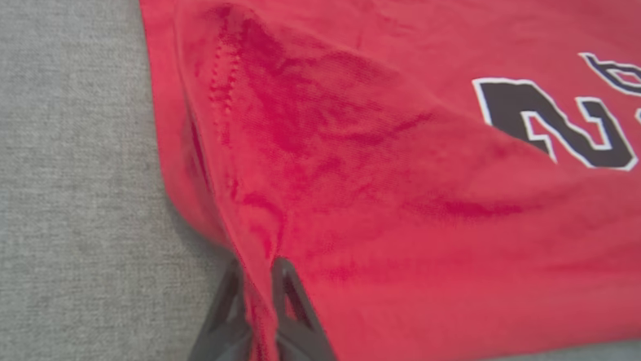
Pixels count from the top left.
The distance between the lens and pixel (603, 311) is 15.0 cm.
The camera is separated from pixel (206, 90) by 13.1 cm.
From the camera's viewpoint, the farther of pixel (84, 63) and pixel (113, 341) is pixel (84, 63).
From the lens, pixel (288, 157) is about 13.6 cm away.
Measured from the camera, pixel (538, 310) is 14.1 cm away.
Measured from the camera, pixel (135, 360) is 9.9 cm away.
